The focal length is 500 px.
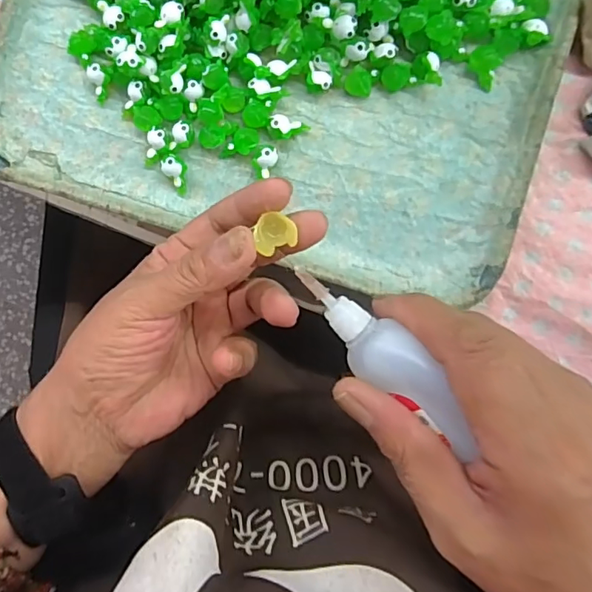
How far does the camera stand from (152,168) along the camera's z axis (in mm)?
306

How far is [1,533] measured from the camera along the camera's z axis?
0.24 metres

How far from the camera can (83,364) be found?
23.1 centimetres

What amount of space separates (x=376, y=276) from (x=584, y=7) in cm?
19.8

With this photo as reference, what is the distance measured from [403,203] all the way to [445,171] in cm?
3.3

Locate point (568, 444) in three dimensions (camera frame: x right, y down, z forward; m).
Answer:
(0.088, 0.046, 0.201)

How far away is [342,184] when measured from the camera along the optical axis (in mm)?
321

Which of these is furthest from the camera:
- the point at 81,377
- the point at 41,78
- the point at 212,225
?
the point at 41,78

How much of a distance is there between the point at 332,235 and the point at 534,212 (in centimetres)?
12.6

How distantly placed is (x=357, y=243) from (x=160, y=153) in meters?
0.14

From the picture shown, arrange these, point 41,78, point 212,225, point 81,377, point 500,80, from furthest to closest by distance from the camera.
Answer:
point 500,80 → point 41,78 → point 212,225 → point 81,377

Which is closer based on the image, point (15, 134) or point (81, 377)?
point (81, 377)

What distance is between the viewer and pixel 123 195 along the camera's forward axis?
0.30 m

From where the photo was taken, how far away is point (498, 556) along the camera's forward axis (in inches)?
8.56

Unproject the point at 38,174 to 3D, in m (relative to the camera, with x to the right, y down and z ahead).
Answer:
(-0.164, -0.077, 0.288)

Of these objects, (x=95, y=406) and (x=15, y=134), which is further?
(x=15, y=134)

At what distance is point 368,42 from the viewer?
0.986 ft

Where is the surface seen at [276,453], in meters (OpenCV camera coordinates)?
(-0.016, 0.092, 0.332)

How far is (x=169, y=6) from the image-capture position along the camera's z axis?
10.50 inches

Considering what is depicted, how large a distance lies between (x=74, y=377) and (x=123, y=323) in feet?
0.12

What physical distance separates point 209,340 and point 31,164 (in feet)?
0.54

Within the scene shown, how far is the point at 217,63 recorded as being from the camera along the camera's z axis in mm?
283

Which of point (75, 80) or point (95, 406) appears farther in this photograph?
point (75, 80)
